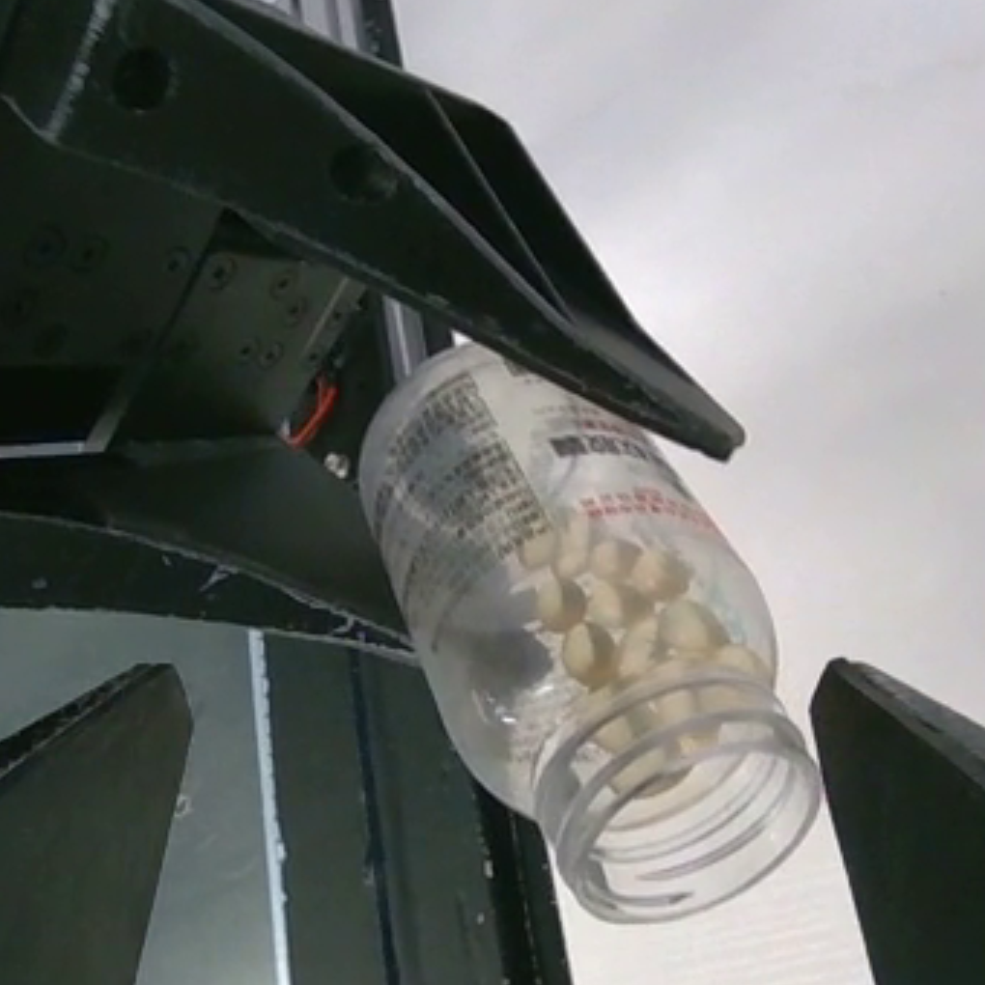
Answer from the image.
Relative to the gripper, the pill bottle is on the right.
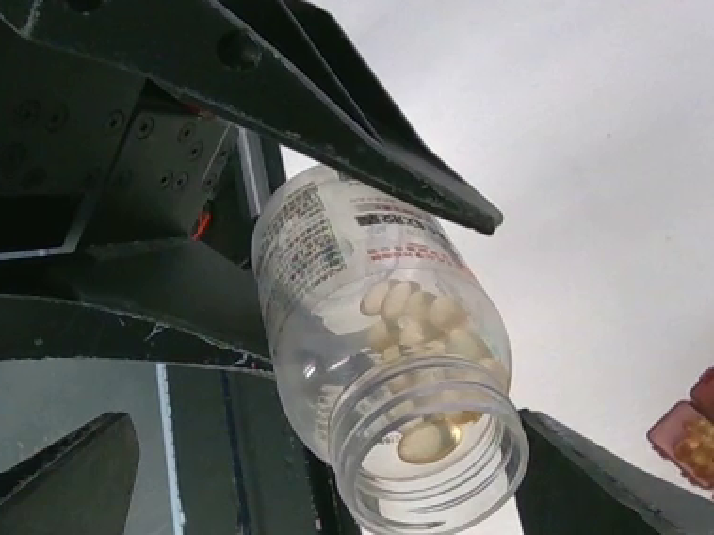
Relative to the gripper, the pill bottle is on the right.
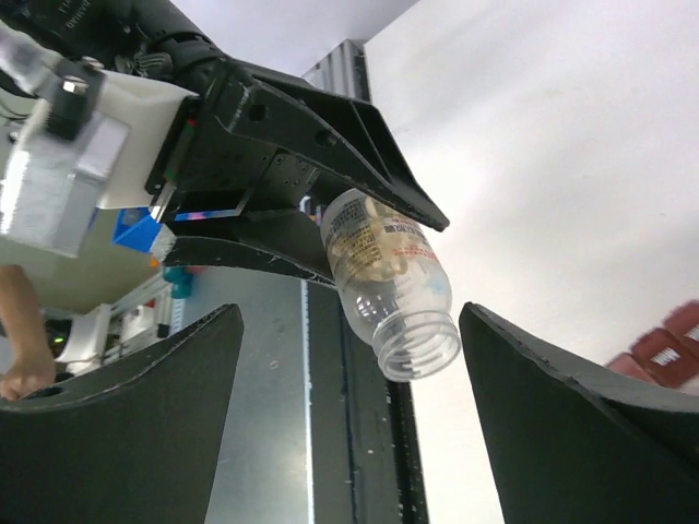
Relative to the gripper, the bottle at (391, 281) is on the right.
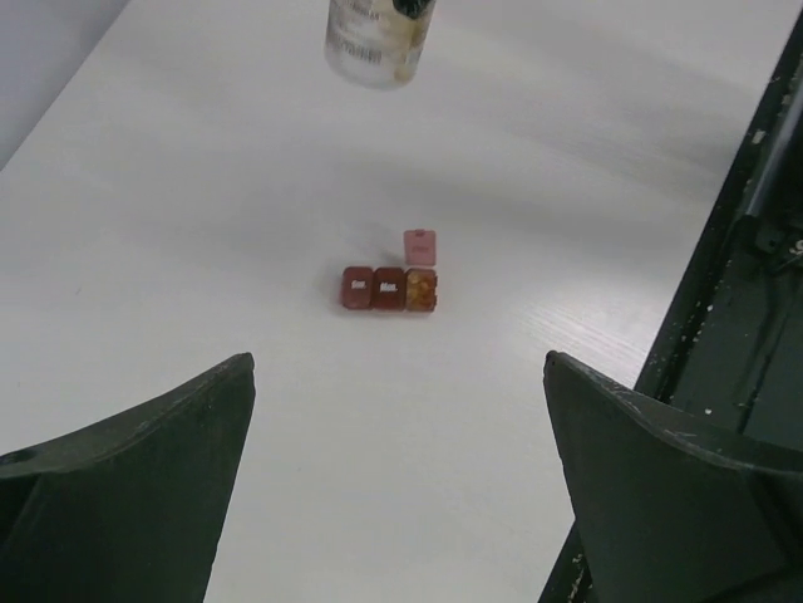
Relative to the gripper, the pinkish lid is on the right.
